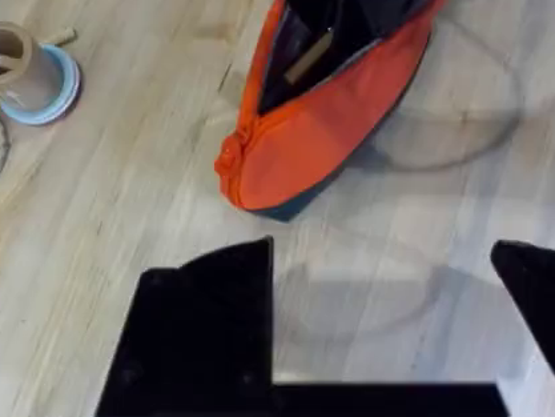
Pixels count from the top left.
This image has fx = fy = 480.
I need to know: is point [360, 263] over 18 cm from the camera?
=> yes
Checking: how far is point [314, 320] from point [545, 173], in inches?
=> Estimated: 8.4 in.
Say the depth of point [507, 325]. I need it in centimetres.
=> 35.7 cm, roughly.
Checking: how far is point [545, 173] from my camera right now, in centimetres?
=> Looks like 37.9 cm.
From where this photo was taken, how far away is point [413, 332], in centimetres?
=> Looks like 36.6 cm.
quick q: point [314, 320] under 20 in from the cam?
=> yes
